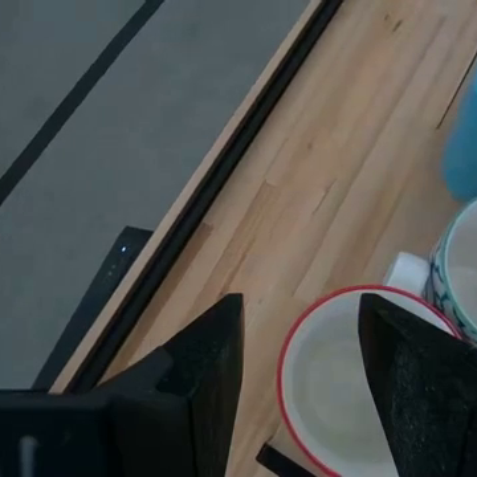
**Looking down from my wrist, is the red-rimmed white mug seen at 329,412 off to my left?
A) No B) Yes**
A)

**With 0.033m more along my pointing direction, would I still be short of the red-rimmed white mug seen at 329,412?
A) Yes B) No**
A)

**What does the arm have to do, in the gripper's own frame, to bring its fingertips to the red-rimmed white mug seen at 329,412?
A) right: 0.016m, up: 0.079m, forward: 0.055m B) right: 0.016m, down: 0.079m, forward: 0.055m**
B)

